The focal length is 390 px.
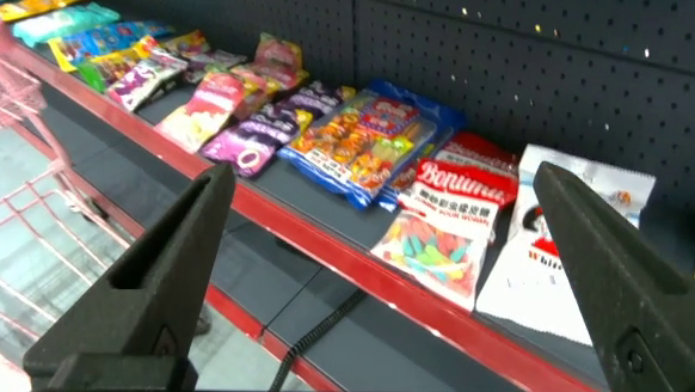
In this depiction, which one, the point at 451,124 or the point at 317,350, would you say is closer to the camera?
the point at 451,124

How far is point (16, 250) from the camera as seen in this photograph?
3.702 feet

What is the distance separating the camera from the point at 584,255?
0.328 feet

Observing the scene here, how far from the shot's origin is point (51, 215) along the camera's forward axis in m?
1.201

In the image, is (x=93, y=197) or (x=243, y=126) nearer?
(x=243, y=126)

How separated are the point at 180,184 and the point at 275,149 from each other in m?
0.673

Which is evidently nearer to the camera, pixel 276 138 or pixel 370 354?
pixel 276 138

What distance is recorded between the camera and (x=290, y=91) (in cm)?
72.0

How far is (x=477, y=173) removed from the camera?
47.9cm

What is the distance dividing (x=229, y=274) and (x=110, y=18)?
690mm

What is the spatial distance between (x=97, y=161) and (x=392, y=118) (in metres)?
1.041

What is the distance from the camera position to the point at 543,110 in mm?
535

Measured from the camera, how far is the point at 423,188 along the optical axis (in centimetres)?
47.8

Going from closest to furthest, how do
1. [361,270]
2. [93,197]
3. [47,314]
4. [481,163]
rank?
[361,270]
[481,163]
[47,314]
[93,197]

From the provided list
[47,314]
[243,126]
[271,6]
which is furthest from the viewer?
[47,314]

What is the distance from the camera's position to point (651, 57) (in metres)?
0.426

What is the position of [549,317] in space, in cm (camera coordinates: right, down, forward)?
(19.9, 11.9, 38.5)

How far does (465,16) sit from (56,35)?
0.905m

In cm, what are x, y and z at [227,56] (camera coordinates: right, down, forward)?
(-24.9, -29.2, 83.0)

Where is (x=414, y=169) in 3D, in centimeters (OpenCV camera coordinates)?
(9.4, -3.6, 53.8)

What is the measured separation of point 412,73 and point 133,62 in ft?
1.850

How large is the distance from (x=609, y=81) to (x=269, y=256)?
0.756 metres

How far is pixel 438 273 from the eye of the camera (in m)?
0.423
